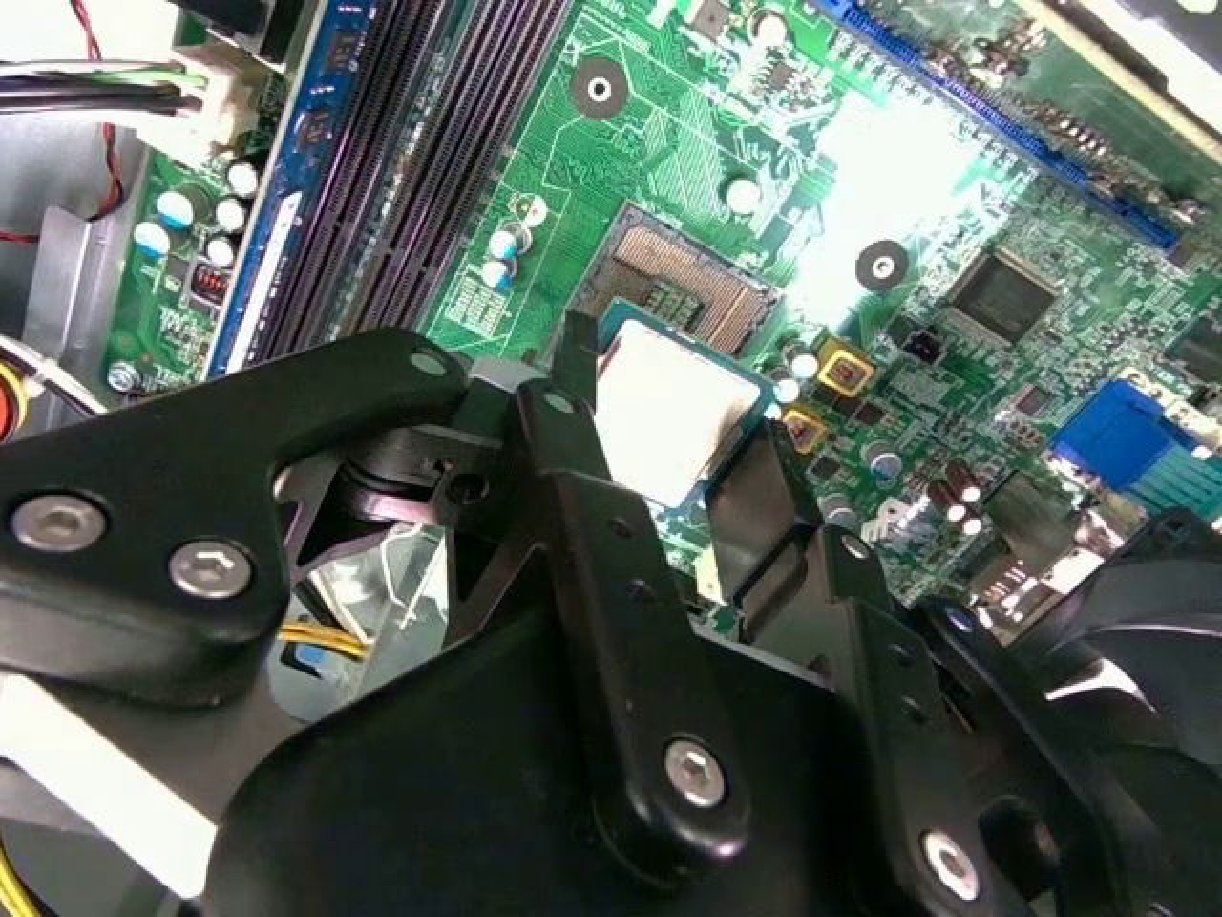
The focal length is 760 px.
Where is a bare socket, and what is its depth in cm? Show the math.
Pixel: (692, 268)
Edge pixels: (596, 253), (755, 338)
Span in pixels = √((755 - 596)² + (338 - 253)²) = 180 px
True span ≈ 4.3 cm
Distance from the camera = focal length × true span / span in pixels = 760 × 4.3 / 180 = 18.2 cm
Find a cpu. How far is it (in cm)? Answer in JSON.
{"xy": [671, 405], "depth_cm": 14.6}
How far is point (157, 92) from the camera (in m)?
0.133
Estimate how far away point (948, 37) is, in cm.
11.9
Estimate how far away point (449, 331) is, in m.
0.186
